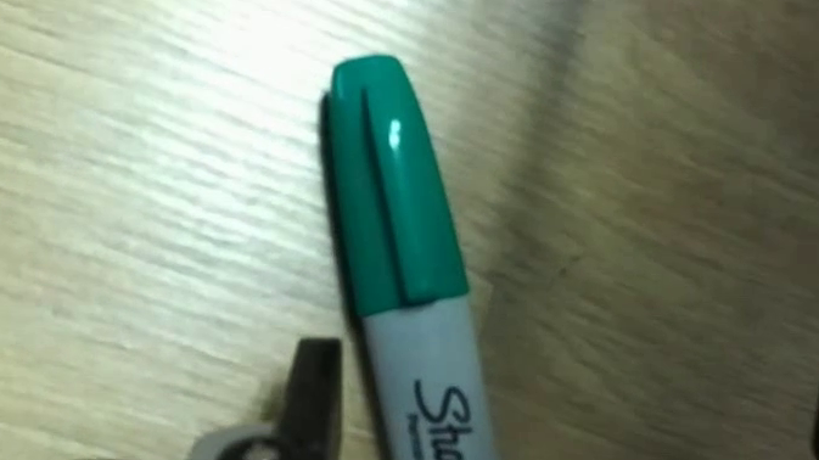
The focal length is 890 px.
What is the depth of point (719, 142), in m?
0.218
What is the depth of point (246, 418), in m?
0.187
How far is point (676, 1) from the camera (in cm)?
21.9
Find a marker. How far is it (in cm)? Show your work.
Position in the image: (385, 179)
Edge pixels: (362, 321), (467, 300)
Size in pixels = √((467 − 362)² + (321 − 300)²) = 107 px
Actual size ≈ 2.3 cm
Distance = focal length × actual size ÷ size in pixels = 890 × 2.3 ÷ 107 = 19.1 cm
